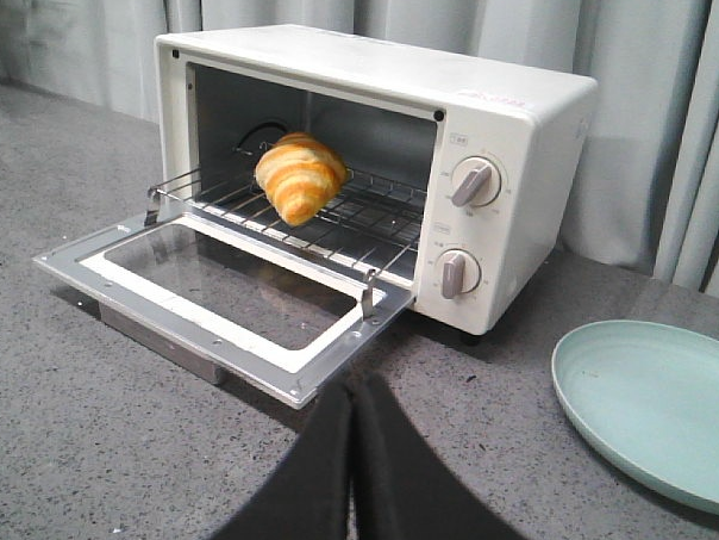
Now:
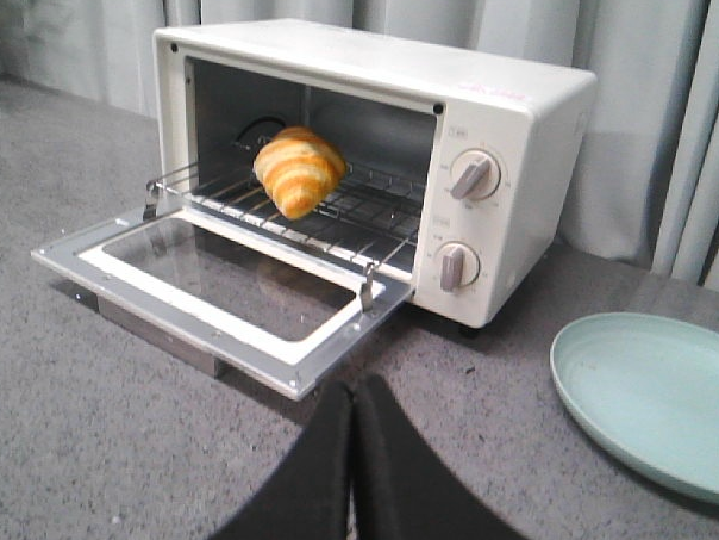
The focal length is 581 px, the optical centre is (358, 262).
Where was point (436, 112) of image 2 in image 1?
[437, 119]
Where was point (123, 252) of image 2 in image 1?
[124, 258]
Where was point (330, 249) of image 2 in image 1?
[331, 256]
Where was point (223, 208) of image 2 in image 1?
[224, 214]
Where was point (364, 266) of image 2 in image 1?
[366, 273]
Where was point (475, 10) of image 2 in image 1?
[476, 15]
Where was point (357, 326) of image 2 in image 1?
[358, 333]
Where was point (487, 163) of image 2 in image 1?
[488, 170]
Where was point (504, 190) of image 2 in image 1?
[504, 196]
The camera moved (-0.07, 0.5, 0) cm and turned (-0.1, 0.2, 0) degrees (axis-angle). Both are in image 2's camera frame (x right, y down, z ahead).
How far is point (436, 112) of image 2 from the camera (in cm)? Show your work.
Match in image 1: (437, 119)
Lens distortion: small
With the camera's turn undone = (437, 119) rotated by (0.1, -0.2, 0) degrees = (435, 118)
Disparity in y = 118 - 112 = 6 px, too small to triangulate
Estimated depth ≈ 42.1 cm
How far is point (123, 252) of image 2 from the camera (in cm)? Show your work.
Match in image 1: (124, 258)
Lens distortion: small
With the camera's turn undone = (124, 258) rotated by (0.1, -0.2, 0) degrees = (122, 257)
Disparity in y = 257 - 252 = 5 px, too small to triangulate
Estimated depth ≈ 52.6 cm
